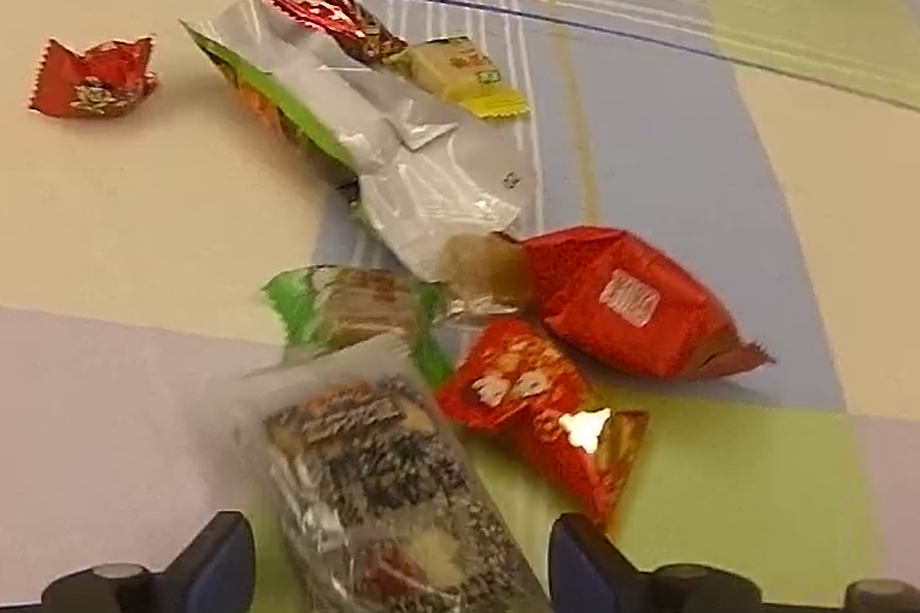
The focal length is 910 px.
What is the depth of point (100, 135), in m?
0.25
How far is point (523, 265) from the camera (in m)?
0.20
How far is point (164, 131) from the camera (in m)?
0.25
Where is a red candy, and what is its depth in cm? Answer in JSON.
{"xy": [617, 298], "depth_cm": 19.7}
